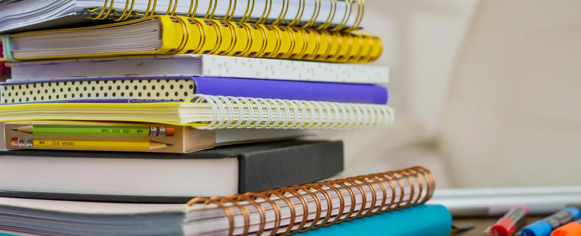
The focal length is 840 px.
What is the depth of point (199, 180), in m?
0.471
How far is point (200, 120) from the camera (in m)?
0.458
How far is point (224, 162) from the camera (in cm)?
47.2
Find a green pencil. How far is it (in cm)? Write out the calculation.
Pixel: (96, 130)
Edges: (11, 129), (174, 131)
Apparent size = sqrt((174 - 11)**2 + (131 - 129)**2) = 163 px
True size ~ 9.3 cm
Distance from the camera = focal length * true size / apparent size = 840 * 9.3 / 163 = 47.9 cm
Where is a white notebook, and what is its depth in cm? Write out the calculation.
Pixel: (200, 68)
Edges: (11, 65), (389, 71)
Apparent size = sqrt((389 - 11)**2 + (71 - 65)**2) = 378 px
True size ~ 23.5 cm
Distance from the camera = focal length * true size / apparent size = 840 * 23.5 / 378 = 52.2 cm
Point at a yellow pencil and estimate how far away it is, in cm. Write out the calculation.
Pixel: (86, 143)
Edges: (11, 142), (170, 145)
Apparent size = sqrt((170 - 11)**2 + (145 - 142)**2) = 159 px
True size ~ 9.2 cm
Distance from the camera = focal length * true size / apparent size = 840 * 9.2 / 159 = 48.6 cm
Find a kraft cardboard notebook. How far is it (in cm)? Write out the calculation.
Pixel: (130, 137)
Edges: (4, 137), (311, 132)
Apparent size = sqrt((311 - 4)**2 + (137 - 132)**2) = 307 px
True size ~ 17.8 cm
Distance from the camera = focal length * true size / apparent size = 840 * 17.8 / 307 = 48.7 cm
